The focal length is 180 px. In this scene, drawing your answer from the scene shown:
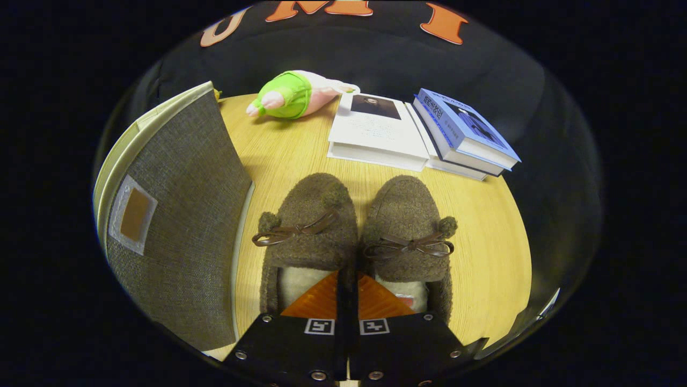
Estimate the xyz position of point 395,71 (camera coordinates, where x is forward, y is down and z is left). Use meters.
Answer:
(0.410, -0.485, -0.158)

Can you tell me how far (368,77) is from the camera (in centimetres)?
44.3

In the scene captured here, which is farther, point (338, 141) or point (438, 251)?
point (338, 141)

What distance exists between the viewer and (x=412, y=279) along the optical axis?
10.6 cm

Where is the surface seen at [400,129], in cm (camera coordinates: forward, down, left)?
(28.7, -14.8, -9.6)

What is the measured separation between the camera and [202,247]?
0.102 meters

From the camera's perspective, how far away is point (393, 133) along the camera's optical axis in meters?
0.275

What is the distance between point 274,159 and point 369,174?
147mm

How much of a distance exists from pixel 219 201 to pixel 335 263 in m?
0.122

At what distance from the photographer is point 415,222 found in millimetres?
143

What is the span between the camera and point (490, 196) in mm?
279

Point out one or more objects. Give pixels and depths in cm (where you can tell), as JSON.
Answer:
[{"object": "grey fabric storage box", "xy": [176, 226]}, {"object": "counter", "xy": [483, 214], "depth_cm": 24.6}]

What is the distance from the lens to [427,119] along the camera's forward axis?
0.311 m

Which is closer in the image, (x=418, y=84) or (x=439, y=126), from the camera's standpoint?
(x=439, y=126)

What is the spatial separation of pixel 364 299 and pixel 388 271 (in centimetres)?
3.3

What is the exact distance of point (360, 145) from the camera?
0.241 m

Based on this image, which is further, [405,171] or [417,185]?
[405,171]

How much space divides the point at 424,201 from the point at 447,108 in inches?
9.85
